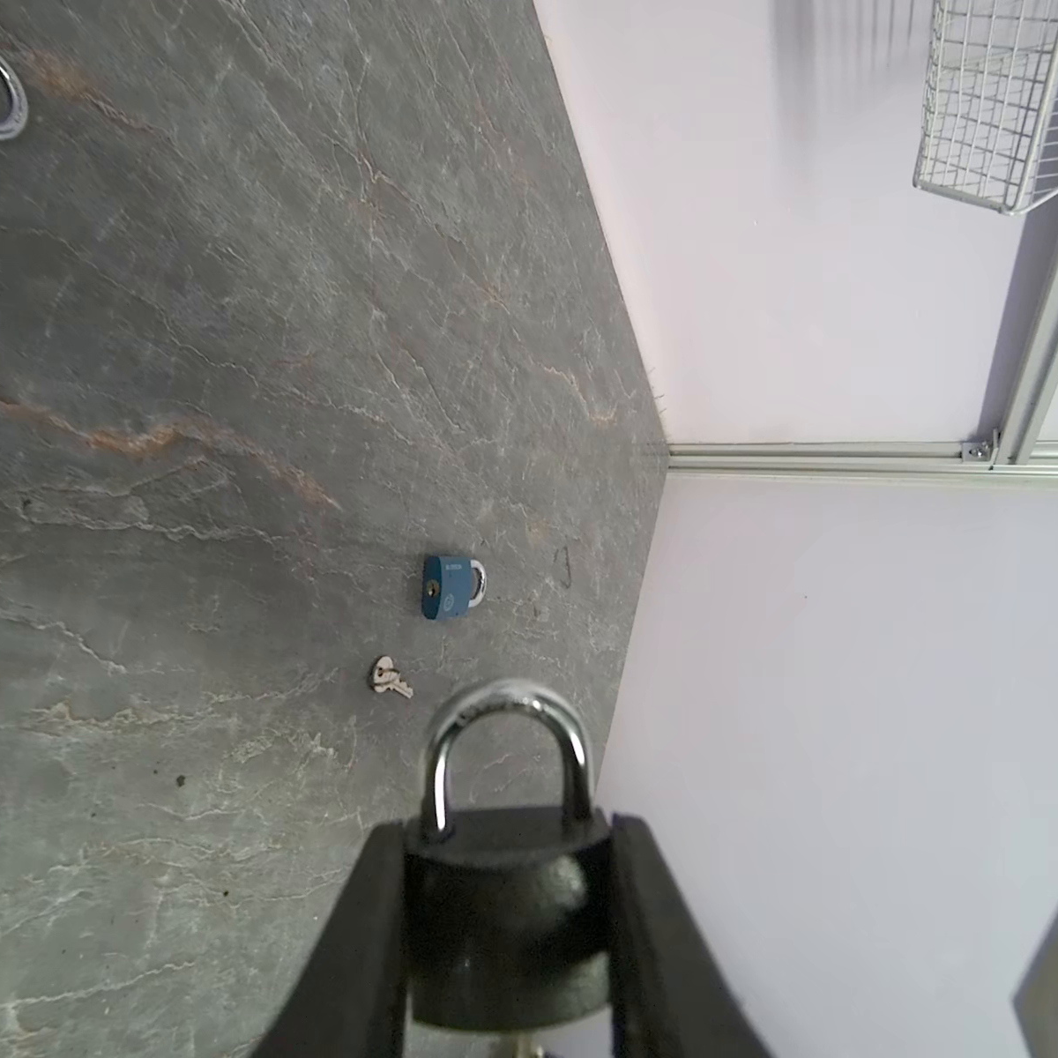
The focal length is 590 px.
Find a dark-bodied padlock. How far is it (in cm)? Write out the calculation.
Position in the image: (546, 953)
Edge pixels: (405, 855), (607, 856)
Span in the image = √((607 − 405)² + (856 − 855)²) = 202 px
Actual span ≈ 2.9 cm
Depth = focal length × actual span ÷ span in the image = 590 × 2.9 ÷ 202 = 8.5 cm
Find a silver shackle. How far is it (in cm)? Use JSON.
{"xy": [510, 696], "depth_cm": 11.7}
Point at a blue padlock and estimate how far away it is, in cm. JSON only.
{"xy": [451, 592], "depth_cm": 38.2}
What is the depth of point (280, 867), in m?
0.294
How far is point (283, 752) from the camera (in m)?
0.292
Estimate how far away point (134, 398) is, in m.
0.223
